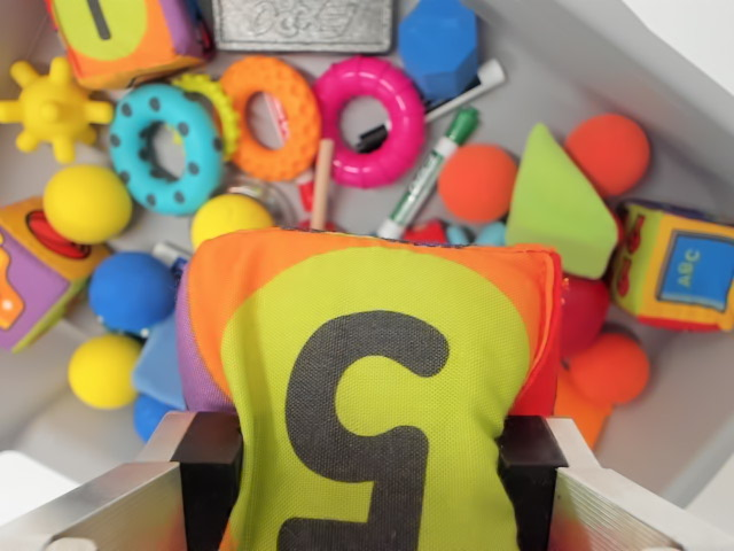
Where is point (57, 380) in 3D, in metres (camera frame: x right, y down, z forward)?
(-0.272, 0.089, 0.503)

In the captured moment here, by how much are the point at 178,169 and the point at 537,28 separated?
0.962 ft

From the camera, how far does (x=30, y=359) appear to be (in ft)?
1.606

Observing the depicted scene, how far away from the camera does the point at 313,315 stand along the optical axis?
110 mm

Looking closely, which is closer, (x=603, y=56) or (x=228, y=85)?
(x=603, y=56)

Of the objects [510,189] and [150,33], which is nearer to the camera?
[150,33]

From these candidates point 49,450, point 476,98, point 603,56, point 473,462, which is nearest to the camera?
point 473,462

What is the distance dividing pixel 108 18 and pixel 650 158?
1.340ft

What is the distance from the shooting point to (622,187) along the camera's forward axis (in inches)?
16.97

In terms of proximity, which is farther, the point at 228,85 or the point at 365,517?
the point at 228,85

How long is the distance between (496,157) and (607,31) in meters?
0.107

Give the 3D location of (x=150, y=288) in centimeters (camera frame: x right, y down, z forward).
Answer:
(-17.1, 0.9, 44.5)

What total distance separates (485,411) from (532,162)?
31.6cm

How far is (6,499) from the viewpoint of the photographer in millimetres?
559

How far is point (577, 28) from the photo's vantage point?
0.362 metres

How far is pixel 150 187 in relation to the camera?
0.452 meters

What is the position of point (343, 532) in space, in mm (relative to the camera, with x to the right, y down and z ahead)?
(-6, 45, 103)

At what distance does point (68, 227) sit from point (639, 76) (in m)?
0.412

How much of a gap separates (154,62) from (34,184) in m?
0.175

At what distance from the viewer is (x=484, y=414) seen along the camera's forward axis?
105mm

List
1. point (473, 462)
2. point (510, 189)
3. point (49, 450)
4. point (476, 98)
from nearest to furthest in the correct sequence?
point (473, 462) < point (510, 189) < point (476, 98) < point (49, 450)

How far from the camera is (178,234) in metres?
0.492

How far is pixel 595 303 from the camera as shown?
441 millimetres
